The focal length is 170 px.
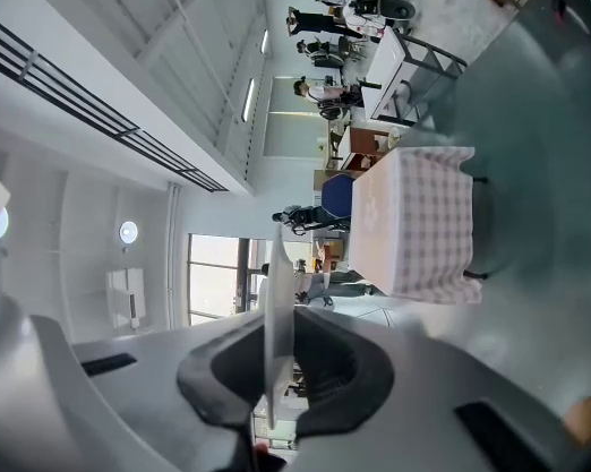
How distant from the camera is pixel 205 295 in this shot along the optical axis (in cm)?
477.4

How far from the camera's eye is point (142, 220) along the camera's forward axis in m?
3.944

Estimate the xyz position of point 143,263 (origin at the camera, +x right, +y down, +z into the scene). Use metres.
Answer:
(-4.421, 0.873, 4.043)

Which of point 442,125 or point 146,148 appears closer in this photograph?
point 442,125

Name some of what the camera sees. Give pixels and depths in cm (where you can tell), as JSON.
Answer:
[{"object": "table", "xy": [427, 223], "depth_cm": 60.5}, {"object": "plate", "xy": [274, 298]}]

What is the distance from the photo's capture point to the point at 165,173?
334.9 centimetres

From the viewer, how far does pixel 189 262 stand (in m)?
4.719

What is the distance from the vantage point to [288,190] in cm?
443.9

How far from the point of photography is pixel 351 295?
233.1cm

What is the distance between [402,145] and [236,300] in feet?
16.664

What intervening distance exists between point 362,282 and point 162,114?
315.9 cm

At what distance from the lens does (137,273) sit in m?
3.317

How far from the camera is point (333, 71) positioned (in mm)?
4399

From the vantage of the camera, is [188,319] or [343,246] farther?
[188,319]

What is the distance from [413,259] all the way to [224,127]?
3.285 meters

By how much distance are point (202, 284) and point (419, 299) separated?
5460mm

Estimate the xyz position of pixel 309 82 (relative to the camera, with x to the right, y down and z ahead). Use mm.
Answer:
(483, -5038, 4407)
